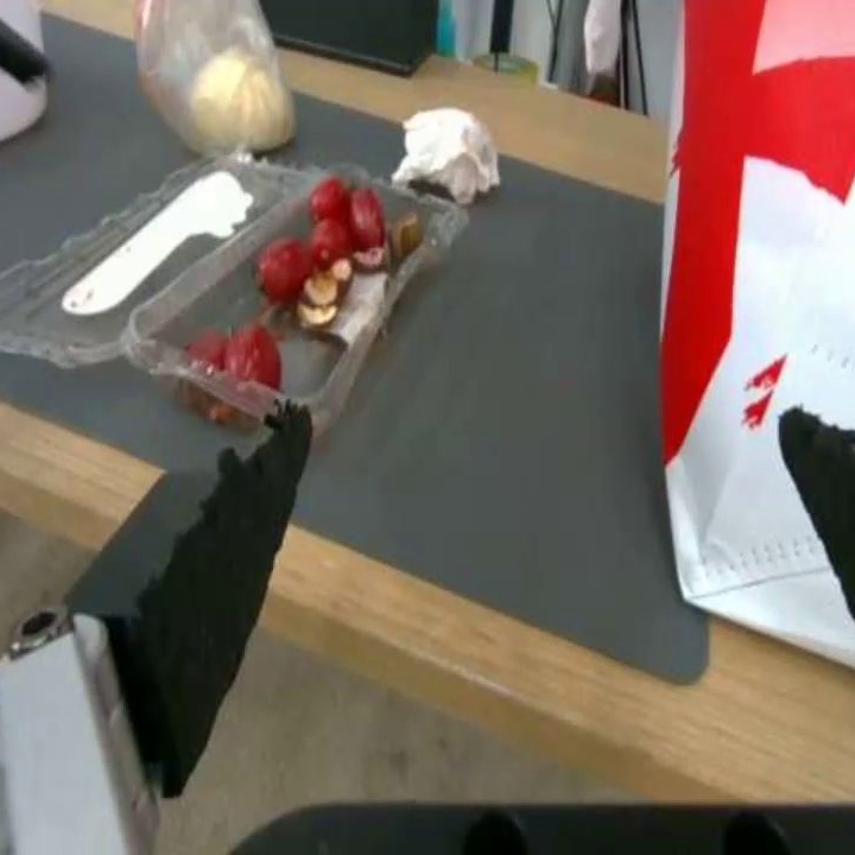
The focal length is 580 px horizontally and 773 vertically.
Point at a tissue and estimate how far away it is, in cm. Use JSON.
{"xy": [451, 152], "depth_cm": 43.8}
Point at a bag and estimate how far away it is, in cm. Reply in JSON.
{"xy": [214, 84], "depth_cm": 42.5}
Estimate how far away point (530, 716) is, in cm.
21.1
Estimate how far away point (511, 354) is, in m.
0.343
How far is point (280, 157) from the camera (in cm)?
46.4
